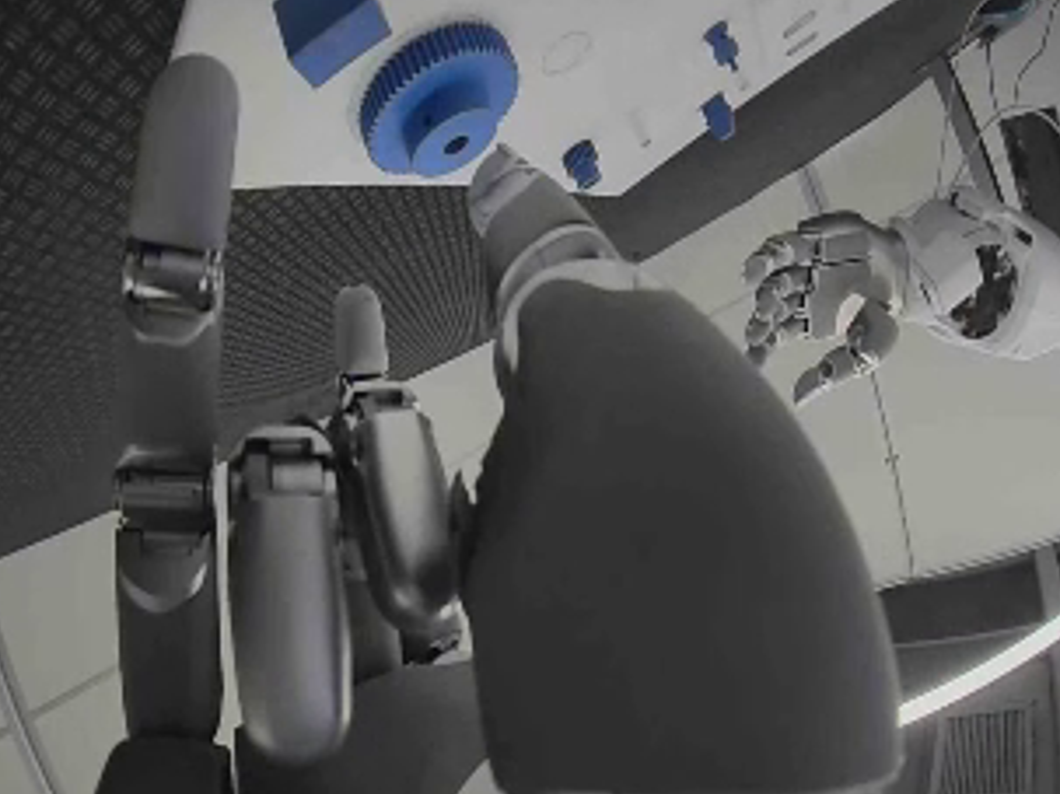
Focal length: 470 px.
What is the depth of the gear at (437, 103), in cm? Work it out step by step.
Real size ≈ 5.6 cm
Opposite edges: (377, 164), (501, 40)
Size in the image = √((501 - 377)² + (164 - 40)²) = 175 px
Depth = focal length × real size / size in the image = 470 × 5.6 / 175 = 15.0 cm
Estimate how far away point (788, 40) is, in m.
0.232
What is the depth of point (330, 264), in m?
0.269
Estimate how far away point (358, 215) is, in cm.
23.5
